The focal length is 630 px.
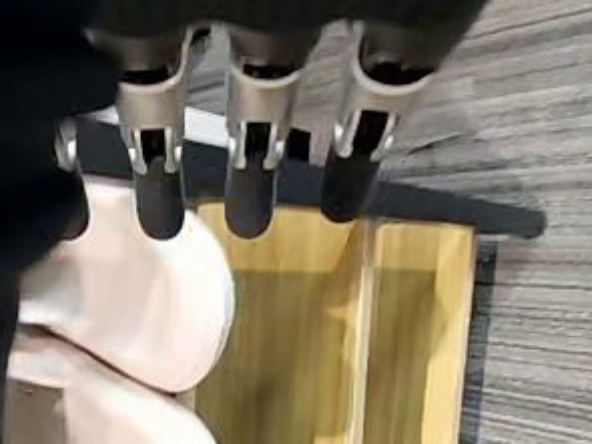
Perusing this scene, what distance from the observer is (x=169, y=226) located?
0.651 feet

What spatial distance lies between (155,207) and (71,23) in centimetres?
13.6

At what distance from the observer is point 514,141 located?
2.392 ft

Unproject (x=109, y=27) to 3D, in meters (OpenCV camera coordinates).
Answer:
(-0.020, -0.021, 0.071)

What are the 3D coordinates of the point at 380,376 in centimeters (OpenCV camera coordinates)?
(8.6, 15.8, 67.1)

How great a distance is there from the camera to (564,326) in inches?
27.07

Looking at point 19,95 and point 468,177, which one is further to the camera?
point 468,177

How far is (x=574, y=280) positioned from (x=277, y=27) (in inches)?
26.18

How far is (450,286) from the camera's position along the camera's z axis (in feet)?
2.093

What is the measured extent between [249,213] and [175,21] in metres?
0.117

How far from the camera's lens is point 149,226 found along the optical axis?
0.648 feet

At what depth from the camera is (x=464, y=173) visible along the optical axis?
753 millimetres

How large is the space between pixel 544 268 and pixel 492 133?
146 millimetres

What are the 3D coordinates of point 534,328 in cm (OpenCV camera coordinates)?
(23.0, 11.0, 70.1)

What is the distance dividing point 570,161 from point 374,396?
0.924 feet

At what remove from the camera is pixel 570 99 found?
2.325ft

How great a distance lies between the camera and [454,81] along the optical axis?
767 mm

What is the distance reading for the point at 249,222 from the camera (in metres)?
0.196

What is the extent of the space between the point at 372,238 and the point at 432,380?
22.1 cm
